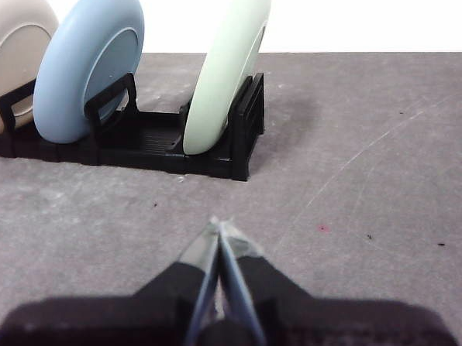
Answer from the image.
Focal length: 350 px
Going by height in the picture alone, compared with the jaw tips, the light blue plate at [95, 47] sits higher.
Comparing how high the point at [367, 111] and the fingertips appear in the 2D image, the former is higher.
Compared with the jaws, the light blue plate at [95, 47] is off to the left.
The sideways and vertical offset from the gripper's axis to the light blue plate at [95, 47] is 4.7in left and 2.1in up.
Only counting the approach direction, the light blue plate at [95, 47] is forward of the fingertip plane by 9.4in.
